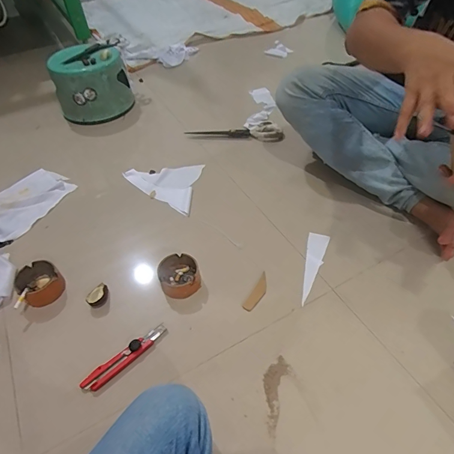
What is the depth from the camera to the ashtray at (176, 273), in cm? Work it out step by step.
Opposite edges: (181, 253), (181, 299)
Actual size across the line of sight ~ 9.4 cm
Size in pixels = 299 - 253 = 46 px
Focal length ~ 350 px
Depth = focal length * actual size / size in pixels = 350 * 9.4 / 46 = 71.5 cm
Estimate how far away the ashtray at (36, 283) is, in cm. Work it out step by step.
Opposite edges: (13, 283), (65, 283)
Actual size across the line of sight ~ 10.7 cm
Size in pixels = 65 - 13 = 52 px
Depth = focal length * actual size / size in pixels = 350 * 10.7 / 52 = 72.0 cm
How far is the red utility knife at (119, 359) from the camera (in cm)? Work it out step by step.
Opposite edges: (83, 390), (164, 325)
Actual size across the line of sight ~ 18.3 cm
Size in pixels = sqrt((164 - 83)**2 + (390 - 325)**2) = 104 px
Depth = focal length * actual size / size in pixels = 350 * 18.3 / 104 = 61.6 cm
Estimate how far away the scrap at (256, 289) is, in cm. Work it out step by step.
Opposite edges: (265, 273), (243, 308)
Actual size across the line of sight ~ 8.4 cm
Size in pixels = sqrt((265 - 243)**2 + (308 - 273)**2) = 41 px
Depth = focal length * actual size / size in pixels = 350 * 8.4 / 41 = 71.7 cm
